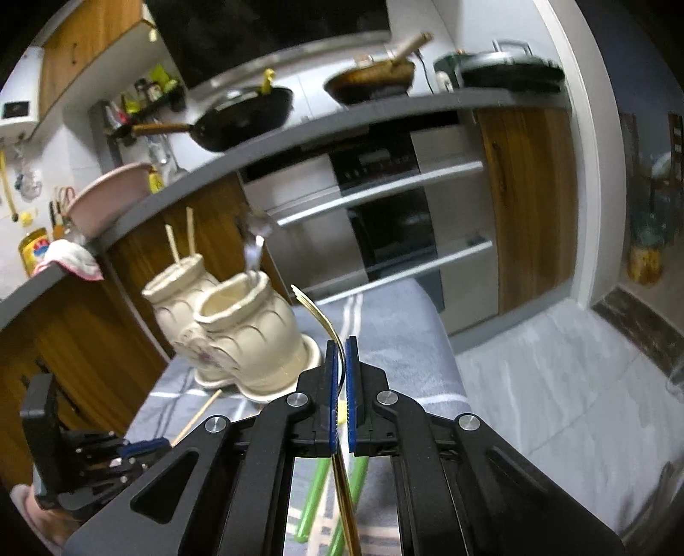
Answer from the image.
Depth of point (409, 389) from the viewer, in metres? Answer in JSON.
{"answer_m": 0.218}
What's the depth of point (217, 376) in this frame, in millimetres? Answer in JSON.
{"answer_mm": 272}
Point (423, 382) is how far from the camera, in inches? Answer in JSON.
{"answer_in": 8.7}
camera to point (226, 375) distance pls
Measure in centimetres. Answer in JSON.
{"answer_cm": 27.1}
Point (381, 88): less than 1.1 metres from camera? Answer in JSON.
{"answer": true}
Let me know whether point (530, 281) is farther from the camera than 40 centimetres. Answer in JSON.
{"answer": true}
